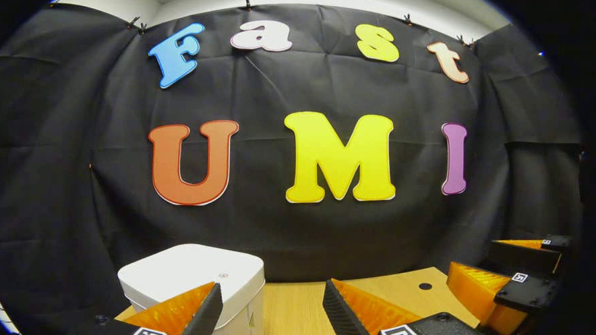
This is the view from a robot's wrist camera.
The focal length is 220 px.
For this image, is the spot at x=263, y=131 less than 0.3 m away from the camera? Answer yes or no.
no
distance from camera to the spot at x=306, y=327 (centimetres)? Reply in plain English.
Measured from the camera, the spot at x=306, y=327 is 40 cm away.
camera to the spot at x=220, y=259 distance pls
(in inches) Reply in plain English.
Measured from the camera, the spot at x=220, y=259 is 12 in away.
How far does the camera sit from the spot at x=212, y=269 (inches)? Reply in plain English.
The spot at x=212, y=269 appears at a camera distance of 11 in.
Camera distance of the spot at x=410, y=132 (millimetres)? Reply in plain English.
Along the camera's viewing axis, the spot at x=410, y=132 is 668 mm out.
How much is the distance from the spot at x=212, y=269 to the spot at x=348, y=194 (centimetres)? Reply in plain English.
The distance from the spot at x=212, y=269 to the spot at x=348, y=194 is 44 cm.
